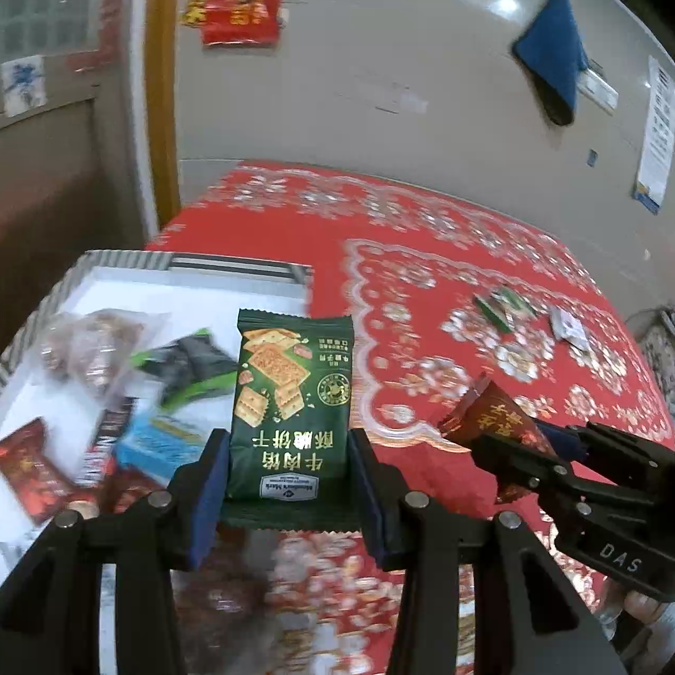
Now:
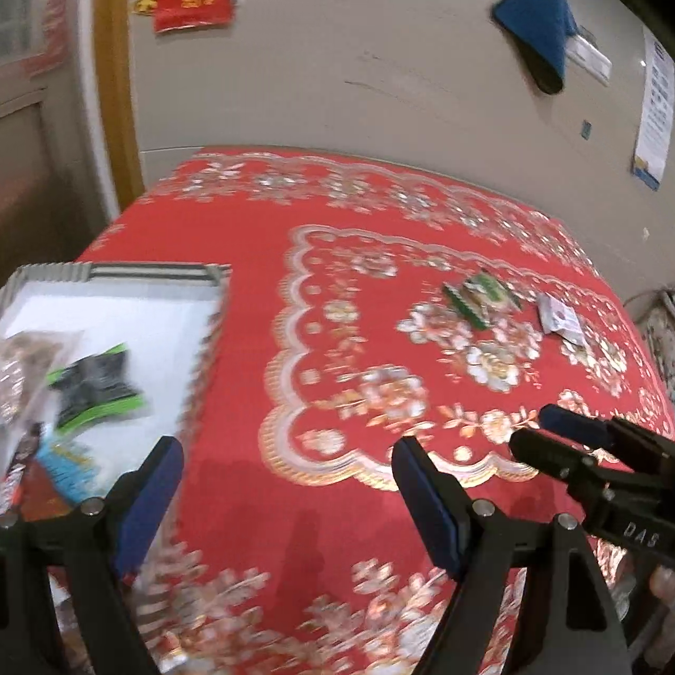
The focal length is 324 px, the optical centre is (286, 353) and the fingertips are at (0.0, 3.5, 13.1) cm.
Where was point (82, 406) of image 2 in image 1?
[188, 381]
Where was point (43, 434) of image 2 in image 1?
[135, 408]
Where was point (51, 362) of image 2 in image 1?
[136, 340]
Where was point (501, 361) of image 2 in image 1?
[523, 359]
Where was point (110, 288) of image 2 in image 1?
[191, 278]
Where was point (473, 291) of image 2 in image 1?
[499, 301]
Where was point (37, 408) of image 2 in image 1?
[125, 383]
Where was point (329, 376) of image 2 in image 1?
[395, 362]
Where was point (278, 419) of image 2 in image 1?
[360, 395]
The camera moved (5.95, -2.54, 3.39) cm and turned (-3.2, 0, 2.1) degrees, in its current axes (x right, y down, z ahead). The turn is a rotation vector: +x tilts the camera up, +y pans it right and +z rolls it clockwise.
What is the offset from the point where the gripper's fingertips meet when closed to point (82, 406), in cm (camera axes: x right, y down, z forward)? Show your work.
In image 1: (188, 381)
Lens distortion: too large to triangulate
Estimated depth: about 16.2 cm
Right of the camera: about -12.0 cm
Down from the camera: about 3.1 cm
From the fingertips = (right, down, depth) - fingertips = (-12.0, 3.1, 16.2) - (0.0, 3.5, 13.1) = (-12.0, -0.4, 3.1) cm
Would closing now pinch that exact spot? no
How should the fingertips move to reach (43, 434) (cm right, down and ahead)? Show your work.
In image 1: (135, 408)
Lens distortion: too large to triangulate
Estimated depth: about 16.7 cm
Right of the camera: about -16.3 cm
Down from the camera: about 5.4 cm
From the fingertips = (right, down, depth) - fingertips = (-16.3, 5.4, 16.7) - (0.0, 3.5, 13.1) = (-16.3, 1.9, 3.6) cm
Would closing now pinch that exact spot? no
